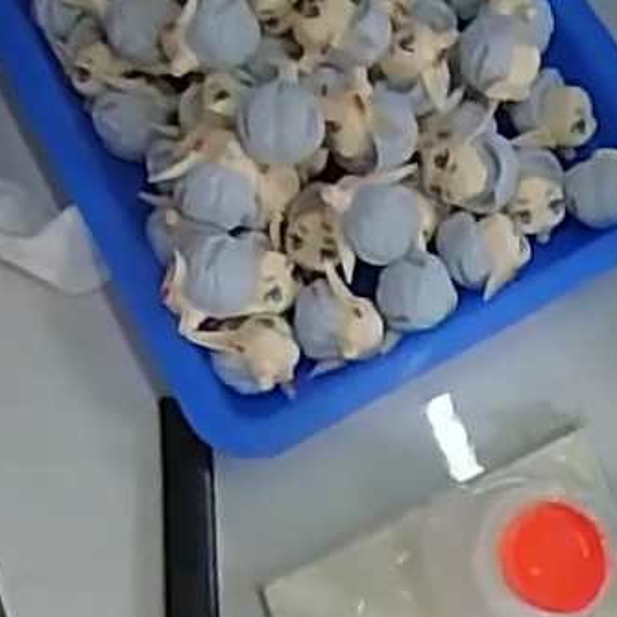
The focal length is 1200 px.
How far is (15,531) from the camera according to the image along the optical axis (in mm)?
368

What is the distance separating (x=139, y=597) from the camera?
0.362 meters

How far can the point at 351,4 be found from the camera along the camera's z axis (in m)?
0.350

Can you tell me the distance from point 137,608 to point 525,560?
0.413ft

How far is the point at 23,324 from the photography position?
382 millimetres

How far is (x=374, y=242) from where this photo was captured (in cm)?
34.7

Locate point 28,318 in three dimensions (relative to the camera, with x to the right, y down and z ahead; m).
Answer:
(-0.086, 0.003, 0.381)

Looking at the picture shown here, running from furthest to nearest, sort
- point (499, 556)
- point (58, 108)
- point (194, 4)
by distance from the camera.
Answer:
point (58, 108) > point (194, 4) > point (499, 556)

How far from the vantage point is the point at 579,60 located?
373 millimetres

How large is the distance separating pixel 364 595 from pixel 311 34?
0.162 metres

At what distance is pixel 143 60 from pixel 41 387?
0.105 metres

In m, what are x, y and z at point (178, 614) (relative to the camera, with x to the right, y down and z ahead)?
(-0.037, 0.088, 0.357)

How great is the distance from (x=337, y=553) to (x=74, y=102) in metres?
0.163

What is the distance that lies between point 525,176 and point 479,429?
0.078m

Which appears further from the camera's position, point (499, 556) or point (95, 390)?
point (95, 390)

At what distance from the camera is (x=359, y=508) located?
0.359m

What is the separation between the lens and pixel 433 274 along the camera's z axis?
355mm

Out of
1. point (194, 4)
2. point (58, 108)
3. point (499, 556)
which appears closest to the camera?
point (499, 556)

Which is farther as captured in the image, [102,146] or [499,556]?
[102,146]

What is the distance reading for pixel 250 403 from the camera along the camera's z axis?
35.8 centimetres

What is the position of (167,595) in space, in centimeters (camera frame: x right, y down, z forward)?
(-4.1, 8.3, 36.0)

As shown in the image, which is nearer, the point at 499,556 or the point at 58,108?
the point at 499,556

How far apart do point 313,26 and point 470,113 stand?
60 millimetres
